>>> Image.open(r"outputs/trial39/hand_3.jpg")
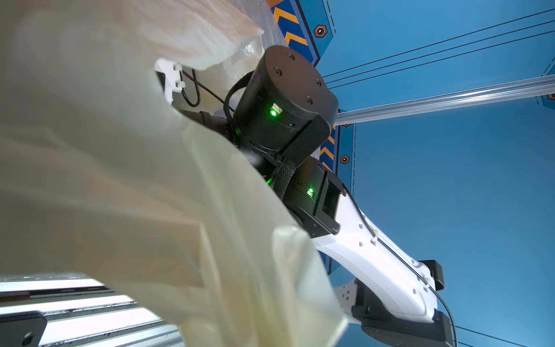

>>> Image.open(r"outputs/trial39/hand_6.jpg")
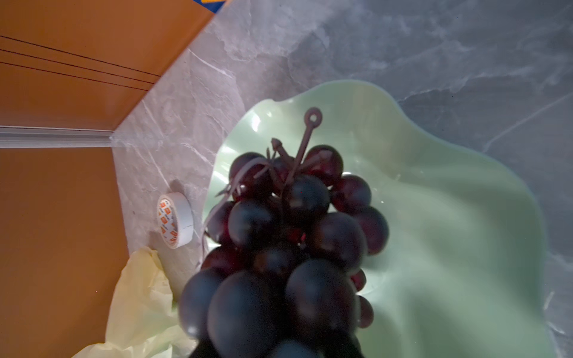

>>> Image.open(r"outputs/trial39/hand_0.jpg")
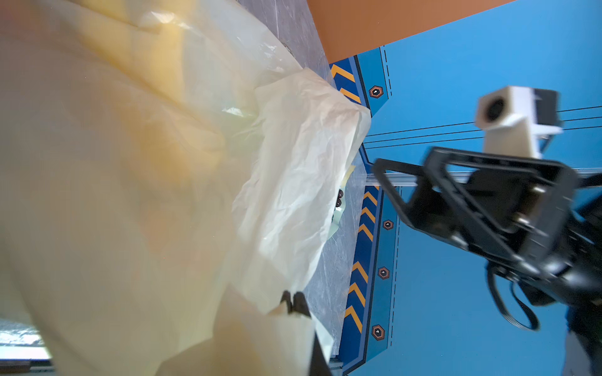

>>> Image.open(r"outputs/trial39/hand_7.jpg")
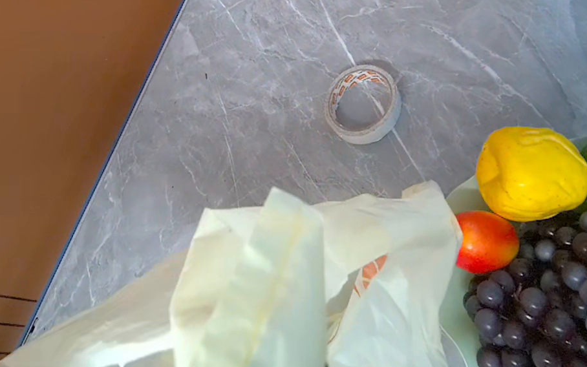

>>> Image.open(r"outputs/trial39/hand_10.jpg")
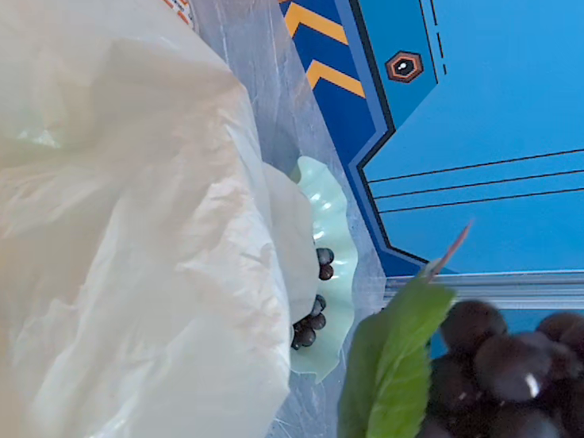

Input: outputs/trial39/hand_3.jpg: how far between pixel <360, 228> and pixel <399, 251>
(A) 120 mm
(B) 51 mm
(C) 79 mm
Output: (C) 79 mm
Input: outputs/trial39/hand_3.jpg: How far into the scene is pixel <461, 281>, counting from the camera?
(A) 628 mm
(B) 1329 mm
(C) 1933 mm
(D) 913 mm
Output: (A) 628 mm
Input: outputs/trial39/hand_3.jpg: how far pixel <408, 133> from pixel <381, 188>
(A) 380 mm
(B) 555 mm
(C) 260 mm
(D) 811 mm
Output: (C) 260 mm
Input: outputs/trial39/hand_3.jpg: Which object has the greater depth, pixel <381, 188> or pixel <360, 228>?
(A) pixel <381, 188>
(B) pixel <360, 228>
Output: (A) pixel <381, 188>
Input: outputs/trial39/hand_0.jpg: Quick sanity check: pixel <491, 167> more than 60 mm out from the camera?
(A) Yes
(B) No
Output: (A) Yes
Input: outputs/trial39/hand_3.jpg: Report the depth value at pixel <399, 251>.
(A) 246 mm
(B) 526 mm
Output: (A) 246 mm
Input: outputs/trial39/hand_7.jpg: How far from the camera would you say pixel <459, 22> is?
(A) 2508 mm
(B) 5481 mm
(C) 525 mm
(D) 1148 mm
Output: (C) 525 mm
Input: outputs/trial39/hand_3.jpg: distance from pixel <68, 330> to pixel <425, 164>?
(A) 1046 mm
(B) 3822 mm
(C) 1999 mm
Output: (A) 1046 mm
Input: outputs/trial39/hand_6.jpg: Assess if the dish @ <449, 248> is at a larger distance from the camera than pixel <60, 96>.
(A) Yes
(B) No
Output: (B) No
